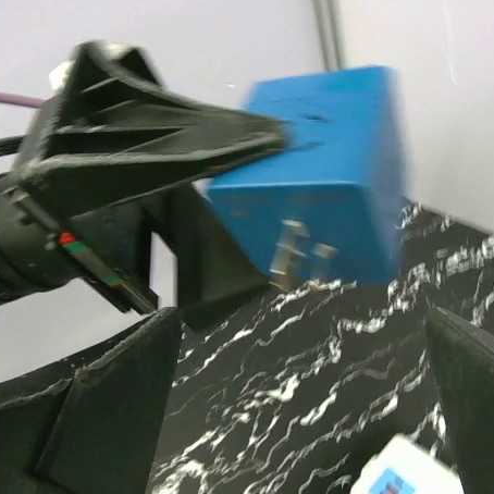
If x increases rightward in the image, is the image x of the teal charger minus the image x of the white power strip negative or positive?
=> negative
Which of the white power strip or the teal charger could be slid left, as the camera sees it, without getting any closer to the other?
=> the teal charger
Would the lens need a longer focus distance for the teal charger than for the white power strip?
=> no
